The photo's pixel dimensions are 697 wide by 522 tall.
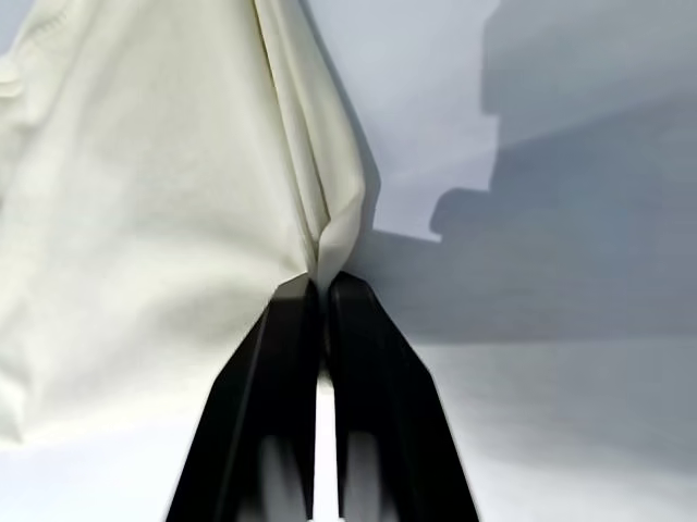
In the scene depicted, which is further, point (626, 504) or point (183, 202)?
point (183, 202)

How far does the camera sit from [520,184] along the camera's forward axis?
7.6 cm

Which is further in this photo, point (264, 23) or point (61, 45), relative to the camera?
point (61, 45)

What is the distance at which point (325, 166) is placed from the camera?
0.300 ft

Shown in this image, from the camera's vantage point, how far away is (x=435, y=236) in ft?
0.281

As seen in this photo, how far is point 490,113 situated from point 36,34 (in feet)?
0.823

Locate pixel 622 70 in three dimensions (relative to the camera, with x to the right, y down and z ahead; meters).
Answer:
(0.056, -0.042, 0.066)

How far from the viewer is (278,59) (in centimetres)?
9.7

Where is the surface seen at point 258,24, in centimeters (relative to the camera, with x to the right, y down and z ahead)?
(-2.7, -7.6, 10.0)

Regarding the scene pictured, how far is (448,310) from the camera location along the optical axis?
0.280ft

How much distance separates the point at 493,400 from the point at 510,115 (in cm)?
6.8

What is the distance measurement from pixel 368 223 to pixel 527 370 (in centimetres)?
5.4

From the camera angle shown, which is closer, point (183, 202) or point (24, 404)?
point (183, 202)

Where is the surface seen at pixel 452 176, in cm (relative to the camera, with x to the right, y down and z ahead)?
(2.7, -2.5, 8.3)

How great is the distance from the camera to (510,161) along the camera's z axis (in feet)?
0.253

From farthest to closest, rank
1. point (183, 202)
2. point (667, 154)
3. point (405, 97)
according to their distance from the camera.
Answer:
point (183, 202) → point (405, 97) → point (667, 154)

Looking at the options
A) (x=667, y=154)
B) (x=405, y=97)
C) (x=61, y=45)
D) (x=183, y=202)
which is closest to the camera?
(x=667, y=154)

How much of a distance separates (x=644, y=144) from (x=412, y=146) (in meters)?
0.048

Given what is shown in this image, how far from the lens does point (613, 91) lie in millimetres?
68

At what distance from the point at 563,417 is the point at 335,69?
106 mm

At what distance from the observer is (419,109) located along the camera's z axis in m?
0.085

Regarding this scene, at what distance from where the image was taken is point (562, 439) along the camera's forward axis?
0.249ft

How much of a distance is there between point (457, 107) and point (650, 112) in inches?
1.51
